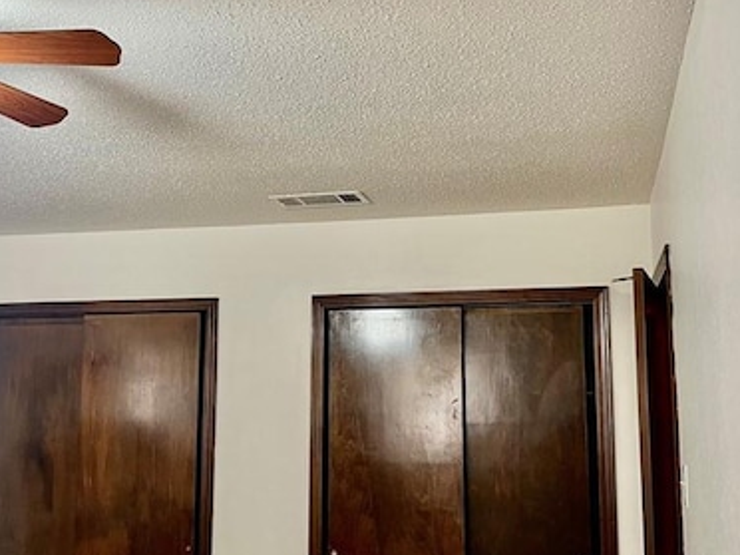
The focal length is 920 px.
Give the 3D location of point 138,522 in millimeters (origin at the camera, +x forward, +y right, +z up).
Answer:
(4235, -1086, -1146)

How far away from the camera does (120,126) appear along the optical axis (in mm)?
2982

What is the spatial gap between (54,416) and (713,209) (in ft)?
11.6

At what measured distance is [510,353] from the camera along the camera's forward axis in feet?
13.3

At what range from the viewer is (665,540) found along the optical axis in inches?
113

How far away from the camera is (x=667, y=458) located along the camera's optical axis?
295 cm

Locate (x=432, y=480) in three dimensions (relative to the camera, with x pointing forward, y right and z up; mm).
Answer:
(3996, 274, -889)

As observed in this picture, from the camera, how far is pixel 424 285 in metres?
4.17

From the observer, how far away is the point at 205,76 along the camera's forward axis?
8.42ft

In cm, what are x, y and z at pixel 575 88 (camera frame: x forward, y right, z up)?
(267, 59, 54)

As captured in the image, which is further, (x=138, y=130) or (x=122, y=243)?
(x=122, y=243)

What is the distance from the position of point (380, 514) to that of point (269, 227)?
4.73 feet

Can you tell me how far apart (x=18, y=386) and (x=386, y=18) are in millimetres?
3192

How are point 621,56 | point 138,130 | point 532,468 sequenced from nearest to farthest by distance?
point 621,56
point 138,130
point 532,468

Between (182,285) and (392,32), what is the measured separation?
2.44 meters

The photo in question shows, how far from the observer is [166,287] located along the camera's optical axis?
4450 mm

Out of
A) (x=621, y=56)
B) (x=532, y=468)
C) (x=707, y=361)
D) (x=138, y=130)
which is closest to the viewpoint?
(x=707, y=361)

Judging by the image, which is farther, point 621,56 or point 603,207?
point 603,207

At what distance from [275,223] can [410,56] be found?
2.05 m

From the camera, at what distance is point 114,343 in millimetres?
4414

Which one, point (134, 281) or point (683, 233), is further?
point (134, 281)

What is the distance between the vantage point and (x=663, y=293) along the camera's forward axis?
311 cm

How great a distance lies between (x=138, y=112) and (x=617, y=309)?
87.2 inches
